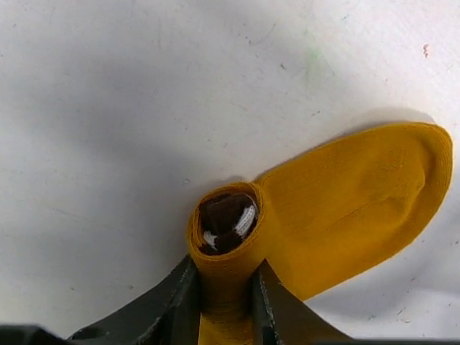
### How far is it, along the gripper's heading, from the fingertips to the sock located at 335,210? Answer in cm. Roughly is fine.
4 centimeters

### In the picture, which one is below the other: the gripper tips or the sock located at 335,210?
the gripper tips

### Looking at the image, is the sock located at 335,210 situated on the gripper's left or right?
right

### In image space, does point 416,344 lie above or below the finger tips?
below

